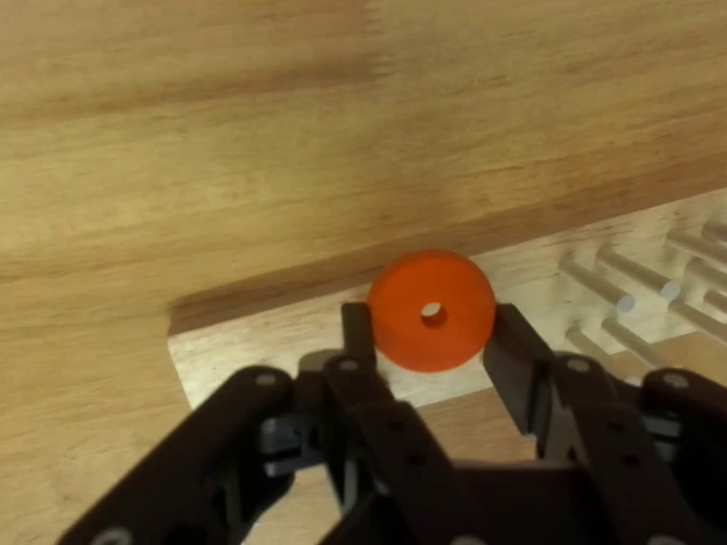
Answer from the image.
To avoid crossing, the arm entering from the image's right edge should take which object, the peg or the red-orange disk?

The peg.

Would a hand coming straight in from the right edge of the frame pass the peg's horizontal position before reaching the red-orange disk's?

Yes.

